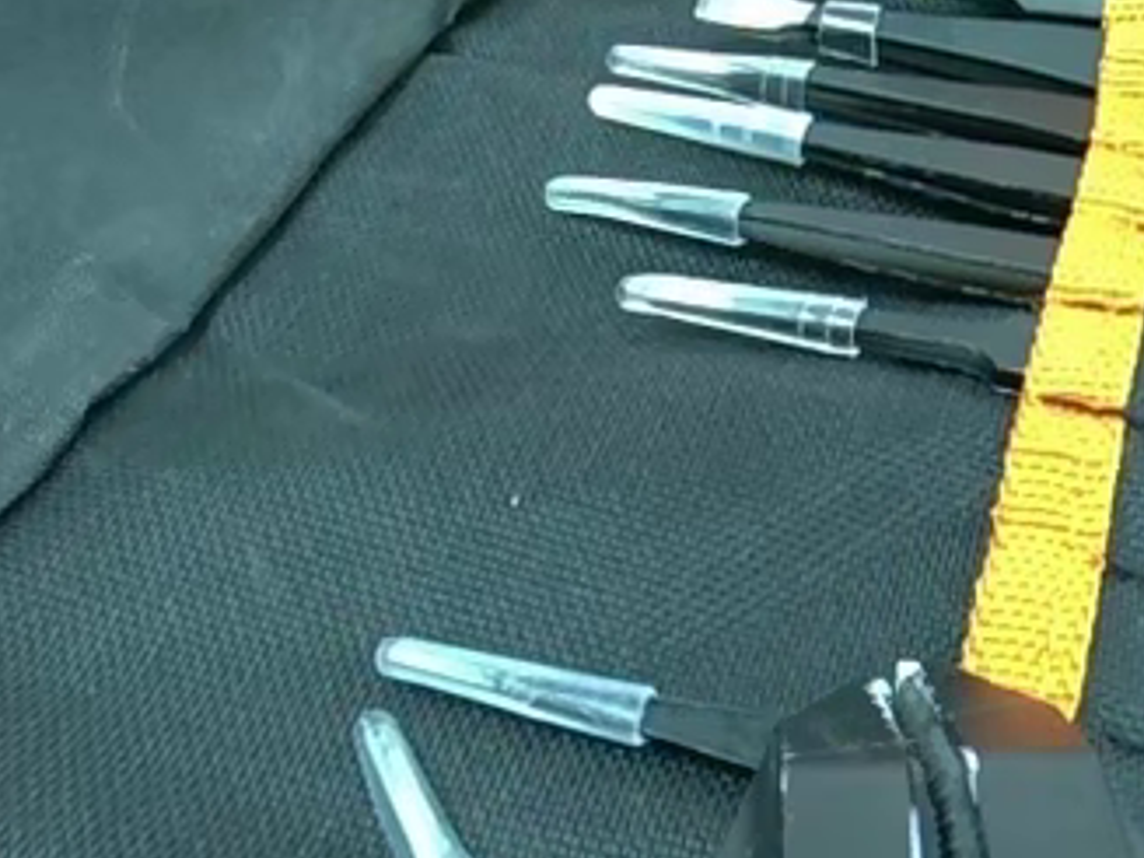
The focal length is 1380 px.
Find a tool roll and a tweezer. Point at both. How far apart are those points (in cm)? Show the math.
Tool roll: at (124, 309), depth ≈ 13.8 cm
Tweezer: at (900, 246), depth ≈ 14.4 cm
Gap in the image plane ≈ 7.9 cm
Depth gap = 14.4 - 13.8 = 0.6 cm
Distance = √(gap in the image plane² + depth gap²) = √(7.9² + 0.6²) = 7.9 cm
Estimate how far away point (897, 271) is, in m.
0.143
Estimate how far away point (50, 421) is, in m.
0.128
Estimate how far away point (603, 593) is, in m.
0.117
